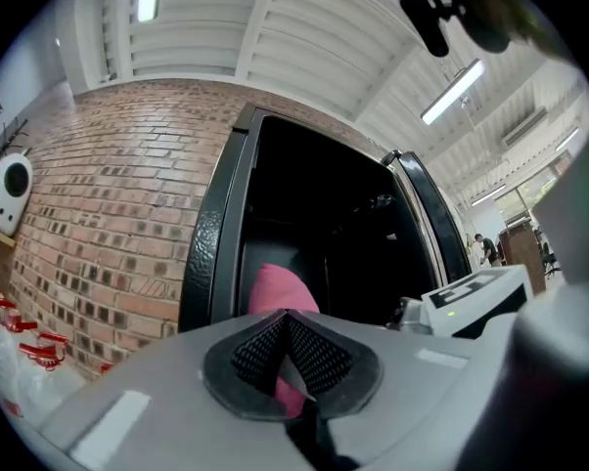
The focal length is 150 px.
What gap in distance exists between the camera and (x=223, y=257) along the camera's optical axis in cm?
9.5

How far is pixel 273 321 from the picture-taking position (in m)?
0.09

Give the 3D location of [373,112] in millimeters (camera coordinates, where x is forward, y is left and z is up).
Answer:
(1503, -1054, 1619)

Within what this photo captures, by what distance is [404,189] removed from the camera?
292 mm

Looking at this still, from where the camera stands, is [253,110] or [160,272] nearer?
[253,110]

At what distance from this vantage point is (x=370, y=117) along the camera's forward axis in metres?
1.56

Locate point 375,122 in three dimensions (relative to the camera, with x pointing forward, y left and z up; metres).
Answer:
(1.615, -1.123, 1.553)

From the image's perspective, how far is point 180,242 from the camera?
15.48 inches

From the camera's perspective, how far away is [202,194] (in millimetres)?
479

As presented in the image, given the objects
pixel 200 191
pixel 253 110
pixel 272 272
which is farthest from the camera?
pixel 200 191

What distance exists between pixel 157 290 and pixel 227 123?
2.892ft

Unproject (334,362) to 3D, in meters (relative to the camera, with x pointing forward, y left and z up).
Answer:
(0.061, -0.021, -0.065)

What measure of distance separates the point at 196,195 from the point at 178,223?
0.12 metres

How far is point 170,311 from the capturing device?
1.021ft

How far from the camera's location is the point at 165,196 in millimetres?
418

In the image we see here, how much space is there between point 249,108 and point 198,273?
251 millimetres

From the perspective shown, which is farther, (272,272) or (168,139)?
(168,139)

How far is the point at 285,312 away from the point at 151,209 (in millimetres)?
582

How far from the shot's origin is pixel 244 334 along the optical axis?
68mm

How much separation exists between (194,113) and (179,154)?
1.312ft

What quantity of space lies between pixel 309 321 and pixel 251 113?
10.57 inches

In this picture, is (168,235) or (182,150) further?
(182,150)

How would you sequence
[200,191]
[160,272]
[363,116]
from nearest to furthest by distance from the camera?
[160,272] → [200,191] → [363,116]
